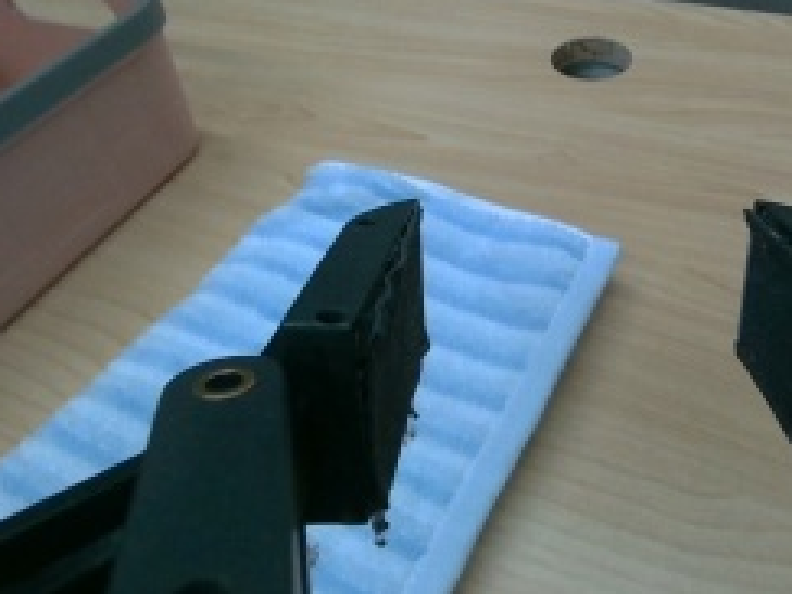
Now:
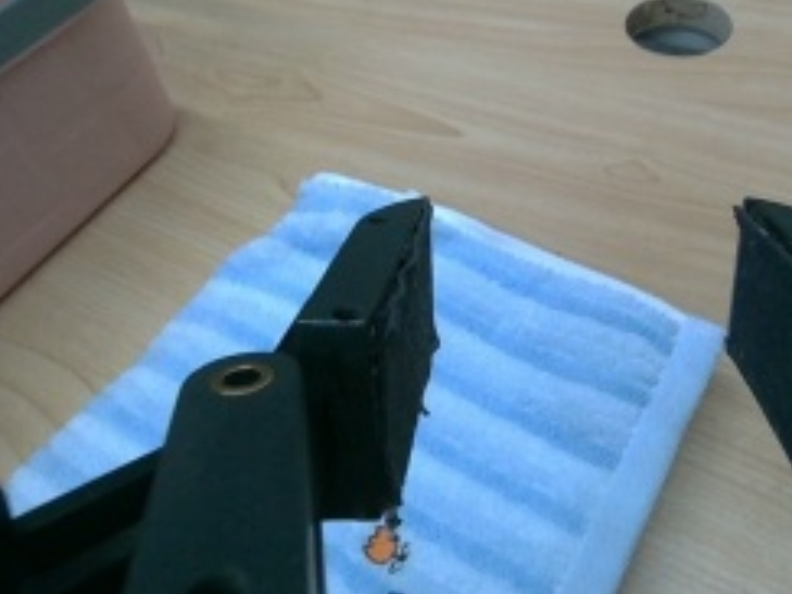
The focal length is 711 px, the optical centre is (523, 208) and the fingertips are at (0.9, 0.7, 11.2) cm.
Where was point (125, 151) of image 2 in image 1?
[163, 157]
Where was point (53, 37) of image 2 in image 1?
[108, 75]
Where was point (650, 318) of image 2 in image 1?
[569, 238]
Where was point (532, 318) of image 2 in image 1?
[486, 247]
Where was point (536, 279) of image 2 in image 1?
[487, 221]
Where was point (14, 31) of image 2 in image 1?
[81, 70]
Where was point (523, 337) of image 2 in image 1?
[480, 260]
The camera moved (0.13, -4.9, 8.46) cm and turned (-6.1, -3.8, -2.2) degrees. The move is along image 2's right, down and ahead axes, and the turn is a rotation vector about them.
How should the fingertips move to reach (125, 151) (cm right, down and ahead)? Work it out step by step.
In image 1: (163, 157)
Lens distortion: small
Corrected for the turn = (163, 157) rotated by (6.1, 3.8, 2.2) degrees = (219, 70)
Disparity in x = 219 - 125 = 94 px
Pixels from centre = 219 - 523 = -304 px
Depth = (focal length × move right - pixels from centre × move ahead) / disparity = (711 × 0.13 - (-304) × 8.46) / 94 = (92.43 - (-2571.84)) / 94 = 2664.27 / 94 = 28.3 cm
Right of the camera ≈ -16.0 cm
Down from the camera ≈ -2.3 cm
From the fingertips = (right, down, depth) - fingertips = (-16.0, -2.3, 28.3) - (0.9, 0.7, 11.2) = (-16.9, -3.0, 17.1) cm
If I closed now, would that point be between the fingertips? no
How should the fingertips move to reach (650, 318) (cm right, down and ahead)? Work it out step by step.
In image 1: (569, 238)
Lens distortion: small
Corrected for the turn = (569, 238) rotated by (6.1, 3.8, 2.2) degrees = (617, 165)
Disparity in y = 165 - 318 = -153 px
Pixels from centre = 165 - 208 = -43 px
Depth = (focal length × move down - pixels from centre × move ahead) / disparity = (711 × (-4.9) - (-43) × 8.46) / (-153) = (-3483.9 - (-363.78)) / (-153) = -3120.12 / (-153) = 20.4 cm
Right of the camera = (x - centre x) × depth / focal length = (650 - 523) × 20.4 / 711 = 3.6 cm
Down from the camera = (y - centre y) × depth / focal length = (318 - 208) × 20.4 / 711 = 3.2 cm
From the fingertips = (right, down, depth) - fingertips = (3.6, 3.2, 20.4) - (0.9, 0.7, 11.2) = (2.7, 2.5, 9.2) cm
If I closed now, would that point be between the fingertips? no
